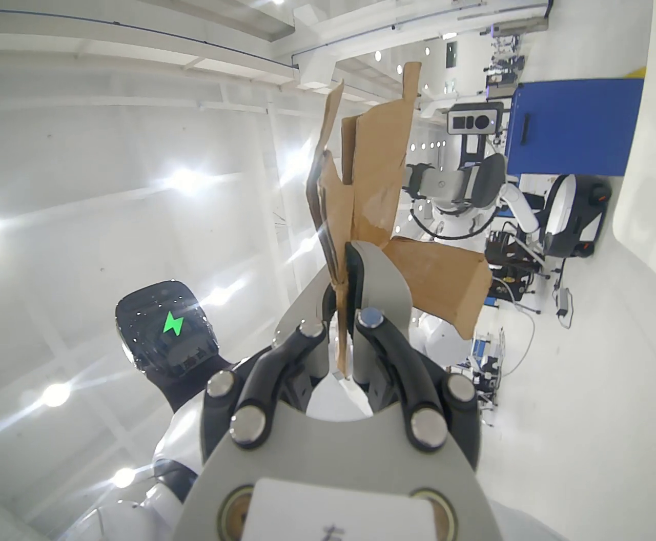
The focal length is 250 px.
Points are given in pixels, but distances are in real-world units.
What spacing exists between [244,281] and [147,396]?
2551 millimetres

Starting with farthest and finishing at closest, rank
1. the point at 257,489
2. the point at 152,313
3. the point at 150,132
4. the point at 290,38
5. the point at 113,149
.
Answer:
the point at 290,38, the point at 150,132, the point at 113,149, the point at 152,313, the point at 257,489

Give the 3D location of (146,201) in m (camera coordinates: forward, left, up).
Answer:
(3.678, 2.992, 0.892)

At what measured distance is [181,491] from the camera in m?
0.280

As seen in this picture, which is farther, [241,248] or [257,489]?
[241,248]

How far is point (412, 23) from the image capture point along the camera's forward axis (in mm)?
4229

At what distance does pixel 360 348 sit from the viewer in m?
0.085

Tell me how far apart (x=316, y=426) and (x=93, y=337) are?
16.356 feet

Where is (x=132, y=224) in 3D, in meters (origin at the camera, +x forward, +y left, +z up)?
(3.566, 3.142, 0.514)

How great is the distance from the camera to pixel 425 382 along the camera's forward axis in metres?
0.065

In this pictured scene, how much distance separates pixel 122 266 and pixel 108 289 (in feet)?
1.257

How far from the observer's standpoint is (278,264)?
5439 mm

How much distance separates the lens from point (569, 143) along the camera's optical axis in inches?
42.33

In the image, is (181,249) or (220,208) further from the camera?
(220,208)

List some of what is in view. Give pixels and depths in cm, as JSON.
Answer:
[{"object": "carton", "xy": [374, 169], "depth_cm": 12.3}]

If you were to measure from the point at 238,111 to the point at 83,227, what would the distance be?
3309 mm

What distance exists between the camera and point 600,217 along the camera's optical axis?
1541mm

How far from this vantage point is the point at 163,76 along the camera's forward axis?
368.8 cm
